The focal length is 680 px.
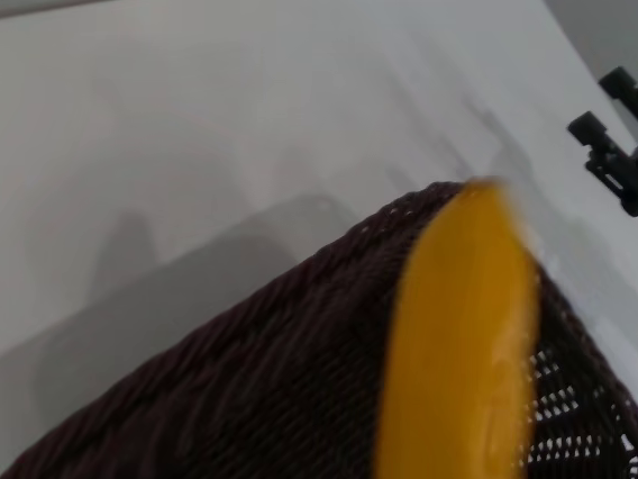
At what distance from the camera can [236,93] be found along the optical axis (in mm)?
496

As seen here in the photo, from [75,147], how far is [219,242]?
10.5 centimetres

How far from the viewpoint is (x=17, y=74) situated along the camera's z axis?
0.41 meters

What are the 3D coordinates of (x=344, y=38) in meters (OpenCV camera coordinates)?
(0.022, -0.172, 0.586)

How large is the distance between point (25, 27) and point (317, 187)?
0.22 m

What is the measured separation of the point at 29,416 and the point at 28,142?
0.15 meters

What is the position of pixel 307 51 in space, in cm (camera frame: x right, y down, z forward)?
(-1.0, -15.3, 55.4)

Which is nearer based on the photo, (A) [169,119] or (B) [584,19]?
(A) [169,119]

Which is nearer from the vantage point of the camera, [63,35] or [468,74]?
[63,35]

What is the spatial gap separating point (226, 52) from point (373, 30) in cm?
16.6

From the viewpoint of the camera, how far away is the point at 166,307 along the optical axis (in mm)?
406

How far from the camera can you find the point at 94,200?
0.41 m

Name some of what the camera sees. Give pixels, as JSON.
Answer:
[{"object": "woven basket wall", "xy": [235, 410]}, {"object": "banana", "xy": [458, 343]}]

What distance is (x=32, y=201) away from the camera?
15.08 inches

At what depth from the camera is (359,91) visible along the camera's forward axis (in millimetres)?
572

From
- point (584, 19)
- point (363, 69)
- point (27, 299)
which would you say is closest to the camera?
point (27, 299)

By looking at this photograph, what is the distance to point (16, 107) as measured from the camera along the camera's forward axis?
0.40 metres

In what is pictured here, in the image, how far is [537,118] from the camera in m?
0.72
